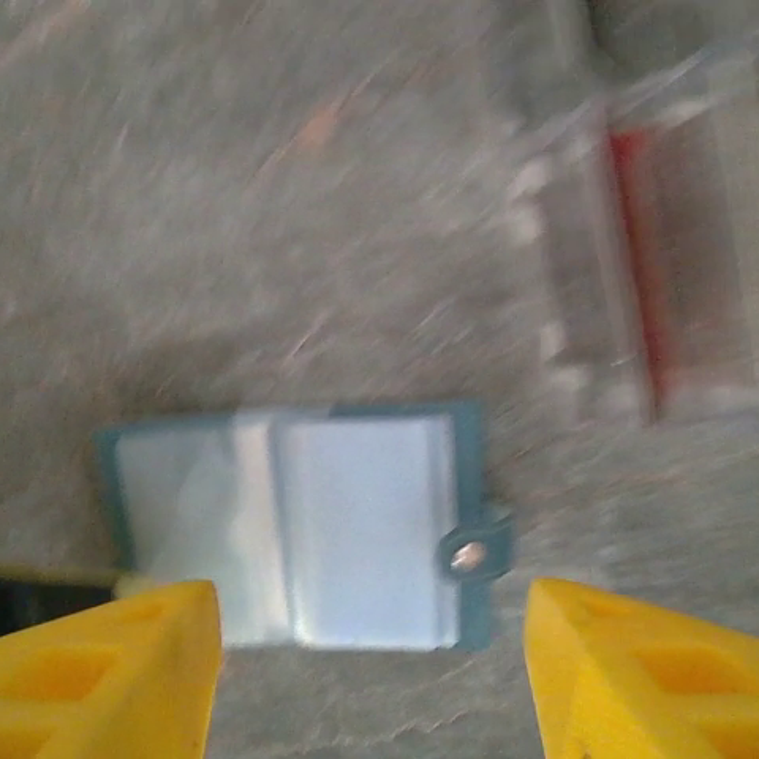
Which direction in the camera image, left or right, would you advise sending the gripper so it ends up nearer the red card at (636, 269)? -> right
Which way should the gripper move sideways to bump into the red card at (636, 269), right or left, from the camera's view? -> right
